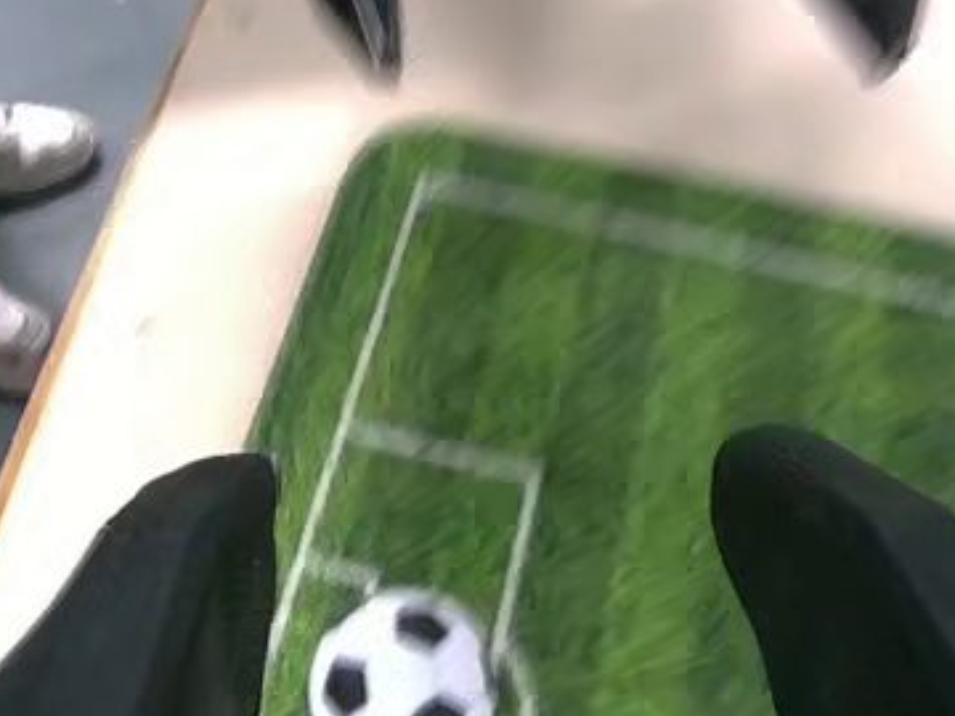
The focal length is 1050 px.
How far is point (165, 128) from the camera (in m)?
0.18
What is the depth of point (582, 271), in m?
0.17
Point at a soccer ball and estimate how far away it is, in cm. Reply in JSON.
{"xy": [399, 685], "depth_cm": 13.9}
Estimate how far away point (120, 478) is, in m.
0.15
